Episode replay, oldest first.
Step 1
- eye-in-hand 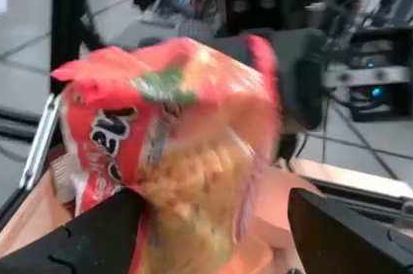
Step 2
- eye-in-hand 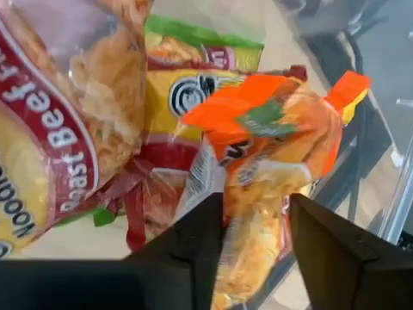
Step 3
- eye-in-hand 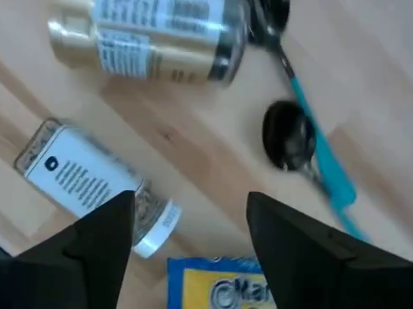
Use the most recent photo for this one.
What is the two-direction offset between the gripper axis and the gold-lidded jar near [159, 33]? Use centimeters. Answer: 1.4 centimetres left; 6.4 centimetres up
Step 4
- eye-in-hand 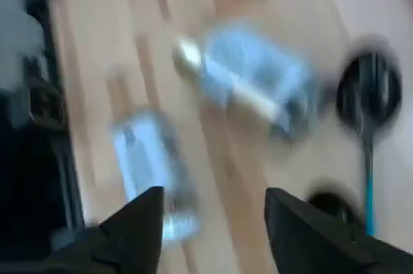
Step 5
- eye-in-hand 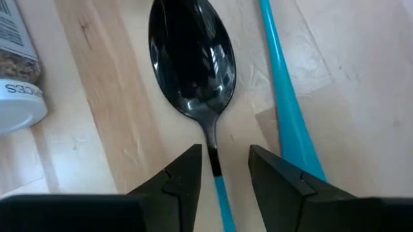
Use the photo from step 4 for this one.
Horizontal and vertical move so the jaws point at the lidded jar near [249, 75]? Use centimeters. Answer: 3.3 centimetres right; 2.4 centimetres up
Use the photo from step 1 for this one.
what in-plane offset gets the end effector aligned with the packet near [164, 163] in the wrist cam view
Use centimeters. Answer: 1.7 centimetres left; 1.5 centimetres up
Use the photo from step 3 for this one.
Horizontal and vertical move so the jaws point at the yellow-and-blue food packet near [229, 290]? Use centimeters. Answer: 3.3 centimetres right; 9.8 centimetres down
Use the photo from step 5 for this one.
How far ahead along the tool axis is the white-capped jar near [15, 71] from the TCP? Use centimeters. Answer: around 1.9 centimetres
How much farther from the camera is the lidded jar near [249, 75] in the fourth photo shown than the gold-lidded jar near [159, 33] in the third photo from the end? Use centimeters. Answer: 6.0 centimetres
